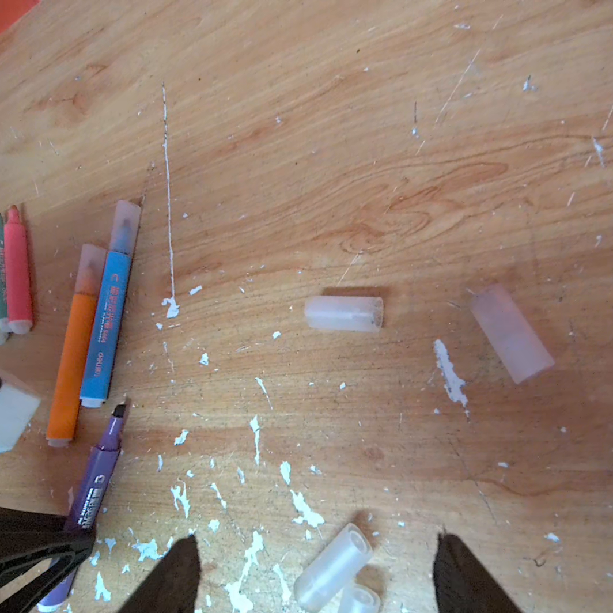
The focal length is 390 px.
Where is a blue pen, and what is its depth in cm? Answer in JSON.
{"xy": [124, 231], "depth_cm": 27.2}
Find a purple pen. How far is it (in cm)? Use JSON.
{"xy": [105, 452], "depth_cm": 24.2}
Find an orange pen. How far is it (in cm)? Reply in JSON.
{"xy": [94, 255], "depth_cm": 28.4}
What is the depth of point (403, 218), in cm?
19.0
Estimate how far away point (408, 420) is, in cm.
17.1
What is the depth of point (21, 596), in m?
0.209
